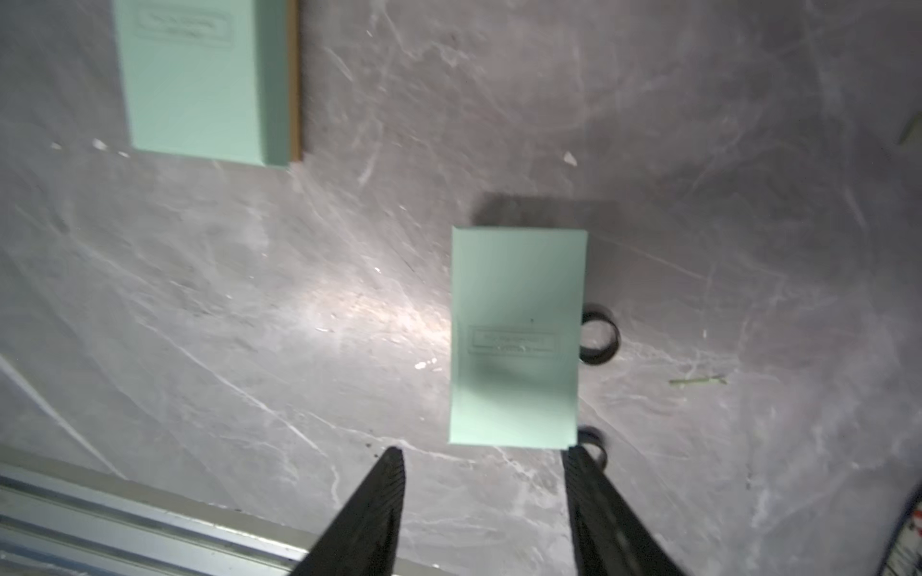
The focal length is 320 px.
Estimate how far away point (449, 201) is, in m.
0.14
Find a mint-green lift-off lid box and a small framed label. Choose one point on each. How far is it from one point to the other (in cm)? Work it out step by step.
Mint-green lift-off lid box: at (516, 269), depth ≈ 11.6 cm
Small framed label: at (164, 22), depth ≈ 10.8 cm
Gap across the image ≈ 14.2 cm
Depth gap = 11.6 − 10.8 = 0.8 cm
Straight-line distance = √(gap across the image² + depth gap²) = √(14.2² + 0.8²) = 14.2 cm
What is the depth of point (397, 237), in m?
0.15
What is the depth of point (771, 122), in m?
0.13
